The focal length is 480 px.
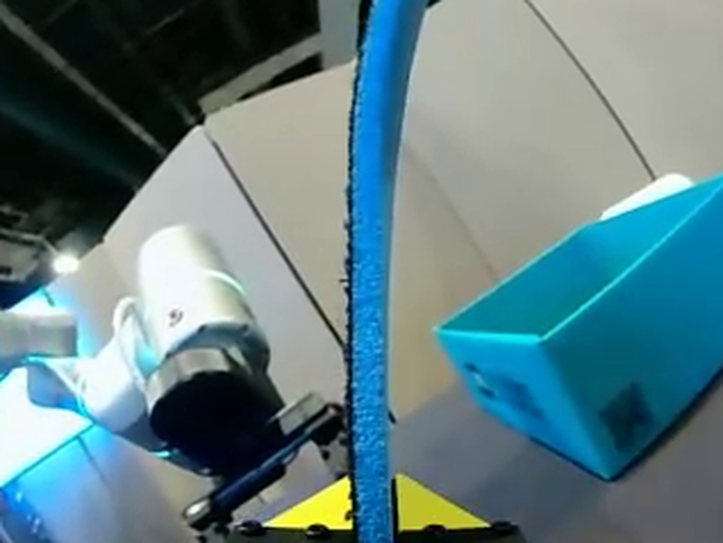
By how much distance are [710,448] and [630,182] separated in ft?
5.79

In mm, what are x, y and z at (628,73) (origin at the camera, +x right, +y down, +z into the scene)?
(1089, -839, 1639)

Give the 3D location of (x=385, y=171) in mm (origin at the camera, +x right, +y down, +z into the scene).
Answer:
(4, -16, 77)

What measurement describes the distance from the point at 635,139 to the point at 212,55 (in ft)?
16.05

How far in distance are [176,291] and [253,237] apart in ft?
4.37

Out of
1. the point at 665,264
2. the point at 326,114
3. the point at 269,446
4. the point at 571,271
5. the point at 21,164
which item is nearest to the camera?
the point at 269,446

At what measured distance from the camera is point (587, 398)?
1.083 feet

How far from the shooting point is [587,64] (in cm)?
170.0

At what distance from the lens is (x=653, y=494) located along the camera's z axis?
275 millimetres

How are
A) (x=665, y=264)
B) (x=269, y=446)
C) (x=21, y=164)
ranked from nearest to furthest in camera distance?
(x=269, y=446) < (x=665, y=264) < (x=21, y=164)

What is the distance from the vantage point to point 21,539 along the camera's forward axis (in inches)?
64.42

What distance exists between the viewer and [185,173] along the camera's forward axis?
1753 millimetres

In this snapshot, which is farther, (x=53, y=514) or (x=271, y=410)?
(x=53, y=514)

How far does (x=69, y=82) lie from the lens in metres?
4.15

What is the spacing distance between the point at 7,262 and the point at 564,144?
6779 millimetres

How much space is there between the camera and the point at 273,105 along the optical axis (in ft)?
5.91

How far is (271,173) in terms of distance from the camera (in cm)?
173.7

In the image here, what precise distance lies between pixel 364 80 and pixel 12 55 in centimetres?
512.3

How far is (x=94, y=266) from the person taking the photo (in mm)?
1990

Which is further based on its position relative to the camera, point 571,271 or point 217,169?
point 217,169

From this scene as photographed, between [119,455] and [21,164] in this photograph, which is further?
[21,164]

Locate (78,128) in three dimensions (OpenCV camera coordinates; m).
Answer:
(-3.337, -1.733, 4.773)

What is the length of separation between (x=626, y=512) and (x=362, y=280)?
329 millimetres
